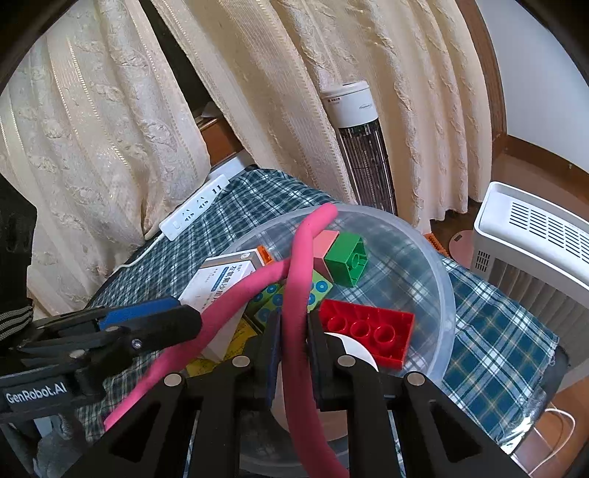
Q1. depth from camera for pixel column 272, row 211
A1. Around 0.324 metres

Q2. How far off is pixel column 281, row 84 from whoever took this picture?
A2. Around 0.358 metres

Q3. Quick one: depth of pixel column 266, row 295?
A3. Around 0.170 metres

